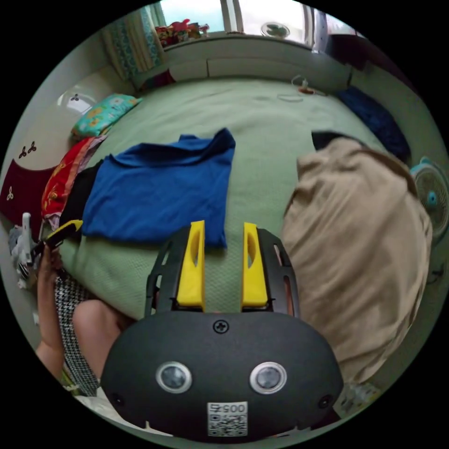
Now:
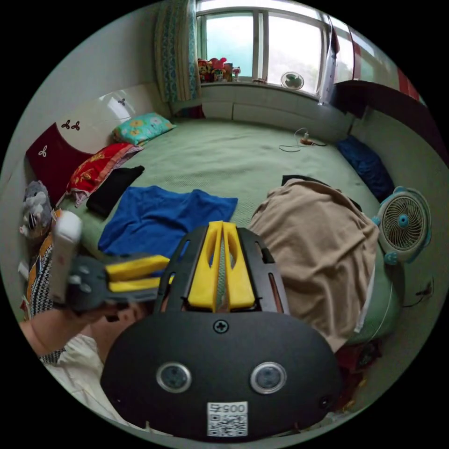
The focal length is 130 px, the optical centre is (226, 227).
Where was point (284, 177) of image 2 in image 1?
[315, 135]
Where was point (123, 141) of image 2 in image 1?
[84, 136]
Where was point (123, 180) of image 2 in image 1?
[84, 186]
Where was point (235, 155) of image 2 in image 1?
[224, 111]
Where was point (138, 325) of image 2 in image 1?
on the gripper
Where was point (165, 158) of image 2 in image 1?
[130, 139]
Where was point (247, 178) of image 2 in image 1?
[250, 140]
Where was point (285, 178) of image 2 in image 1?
[316, 136]
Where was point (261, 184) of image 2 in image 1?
[273, 146]
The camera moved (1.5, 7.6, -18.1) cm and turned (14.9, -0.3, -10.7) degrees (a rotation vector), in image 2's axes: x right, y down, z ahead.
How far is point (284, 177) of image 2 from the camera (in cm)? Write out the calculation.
Match in image 1: (315, 135)
Lens distortion: too large to triangulate
Estimated depth ≈ 42.5 cm
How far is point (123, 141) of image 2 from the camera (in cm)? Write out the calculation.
Match in image 1: (84, 136)
Lens distortion: too large to triangulate
Estimated depth ≈ 80.7 cm
